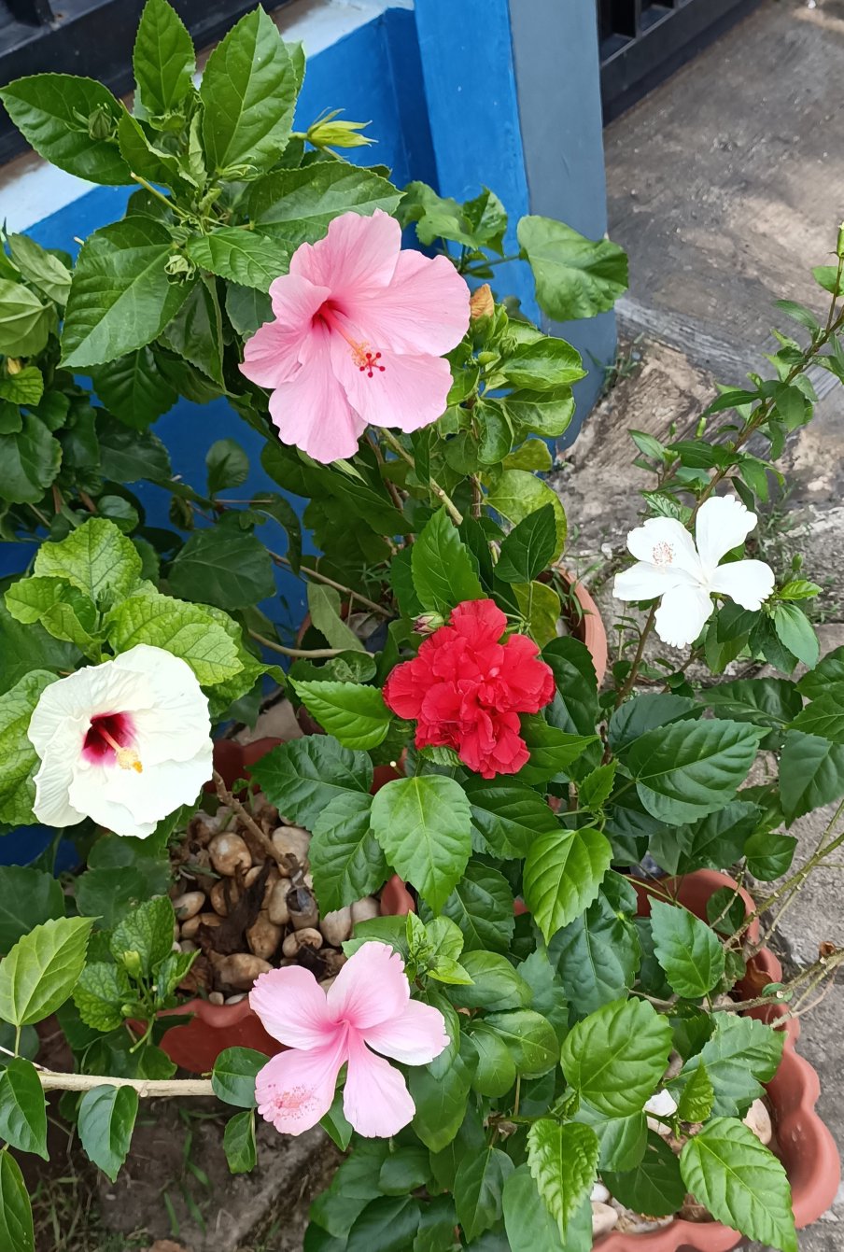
The segment joining the pink hibiscus flower at pixel column 358, row 337 and the green leaf at pixel column 248, row 95 has a length of 148 mm.
The segment joining the white hibiscus flower at pixel column 120, row 744 and the pink petal at pixel column 316, row 407 has a length of 222 mm.
The segment joining the red plastic pot at pixel column 239, row 1017 and the red double hibiscus flower at pixel column 472, row 689 has a length of 432 mm.
The pink hibiscus flower at pixel column 358, row 337 is roughly 133 mm across.
